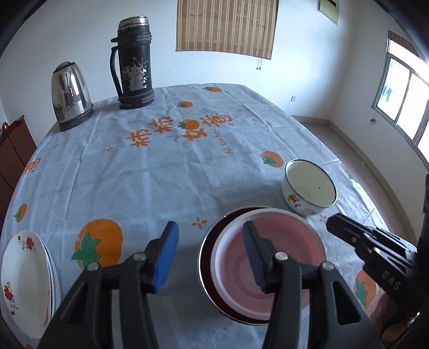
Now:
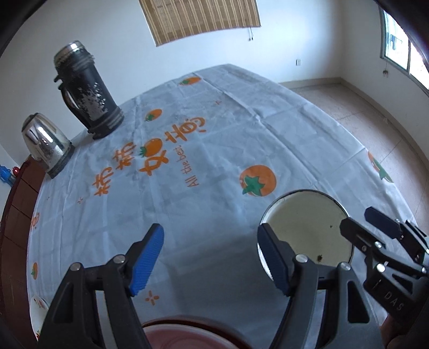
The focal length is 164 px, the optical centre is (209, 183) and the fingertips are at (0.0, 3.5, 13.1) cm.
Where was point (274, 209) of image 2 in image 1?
[289, 166]
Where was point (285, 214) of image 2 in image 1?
[296, 172]
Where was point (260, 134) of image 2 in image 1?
[271, 136]
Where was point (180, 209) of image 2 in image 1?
[221, 164]
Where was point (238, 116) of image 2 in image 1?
[255, 122]
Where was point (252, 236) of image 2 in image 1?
[273, 186]
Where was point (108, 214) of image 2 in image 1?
[148, 160]
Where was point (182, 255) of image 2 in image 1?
[225, 191]
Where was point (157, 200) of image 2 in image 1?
[200, 156]
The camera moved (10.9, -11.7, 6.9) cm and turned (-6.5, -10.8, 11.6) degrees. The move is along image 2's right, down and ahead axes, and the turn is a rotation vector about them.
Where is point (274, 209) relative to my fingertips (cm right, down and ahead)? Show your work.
Match in image 1: (289, 166)
Lens distortion: too large to triangulate
Depth ≈ 15.3 cm
Right of the camera ≈ 6.4 cm
Down from the camera ≈ 2.5 cm
From the fingertips = (right, down, depth) - fingertips = (6.4, 2.5, 15.3) - (0.0, 3.5, 13.1) = (6.4, -1.0, 2.2) cm
Would closing now pinch that exact spot? no
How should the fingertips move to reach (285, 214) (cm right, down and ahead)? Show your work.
Match in image 1: (296, 172)
Lens distortion: too large to triangulate
Depth ≈ 16.4 cm
Right of the camera ≈ 8.3 cm
Down from the camera ≈ 3.4 cm
From the fingertips = (right, down, depth) - fingertips = (8.3, 3.4, 16.4) - (0.0, 3.5, 13.1) = (8.3, -0.1, 3.3) cm
Would closing now pinch that exact spot? no
